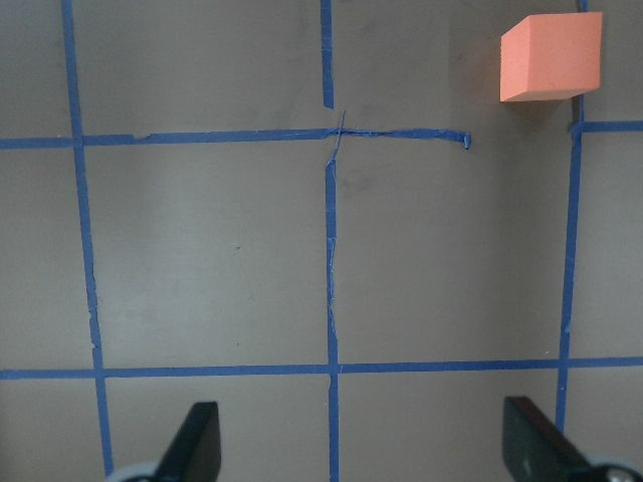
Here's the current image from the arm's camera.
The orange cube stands 5.9 centimetres high.
